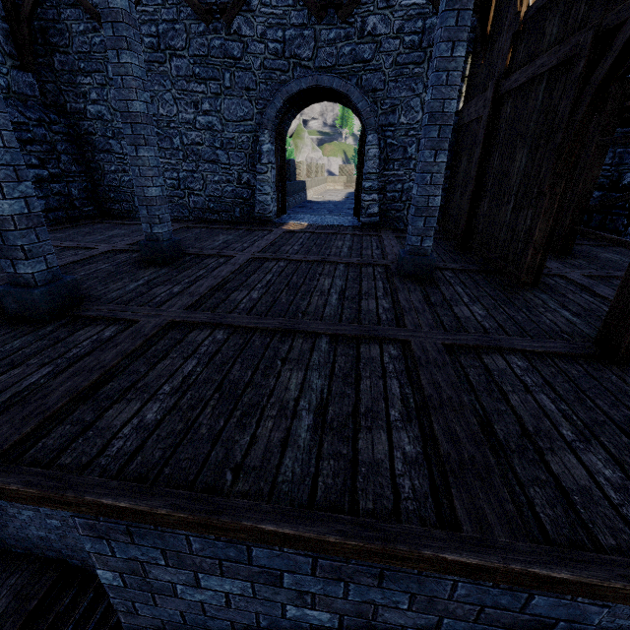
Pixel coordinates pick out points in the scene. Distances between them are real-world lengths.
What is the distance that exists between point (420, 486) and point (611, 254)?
8.55m

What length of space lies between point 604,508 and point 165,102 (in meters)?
12.1

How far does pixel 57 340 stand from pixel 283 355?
7.67 ft

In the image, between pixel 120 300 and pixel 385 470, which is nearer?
pixel 385 470

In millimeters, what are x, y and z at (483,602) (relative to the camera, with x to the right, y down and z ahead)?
(912, 1556, 1702)

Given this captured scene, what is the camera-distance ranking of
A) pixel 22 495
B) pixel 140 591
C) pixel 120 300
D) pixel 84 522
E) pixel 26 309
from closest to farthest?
pixel 22 495 → pixel 84 522 → pixel 140 591 → pixel 26 309 → pixel 120 300

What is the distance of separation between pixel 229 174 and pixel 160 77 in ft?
10.1

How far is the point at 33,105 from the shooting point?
28.8 ft

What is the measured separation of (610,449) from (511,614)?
1216mm

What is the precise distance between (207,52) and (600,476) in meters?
11.5

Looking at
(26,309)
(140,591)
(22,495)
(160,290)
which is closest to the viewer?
(22,495)

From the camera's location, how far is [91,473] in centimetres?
184

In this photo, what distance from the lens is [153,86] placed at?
9.12 metres

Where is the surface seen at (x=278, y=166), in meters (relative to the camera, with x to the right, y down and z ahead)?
(-1.20, -4.82, 10.24)

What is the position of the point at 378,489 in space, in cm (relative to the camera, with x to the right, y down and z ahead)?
(36, 99, 179)

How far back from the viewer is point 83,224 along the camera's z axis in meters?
9.29

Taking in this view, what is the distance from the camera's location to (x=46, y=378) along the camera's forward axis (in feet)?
8.69

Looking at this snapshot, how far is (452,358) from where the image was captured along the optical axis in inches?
120

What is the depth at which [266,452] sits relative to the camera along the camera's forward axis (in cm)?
201

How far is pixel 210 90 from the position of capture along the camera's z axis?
897cm

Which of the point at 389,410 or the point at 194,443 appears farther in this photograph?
the point at 389,410

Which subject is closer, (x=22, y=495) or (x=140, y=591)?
(x=22, y=495)

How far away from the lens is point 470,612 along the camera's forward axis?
1.76m
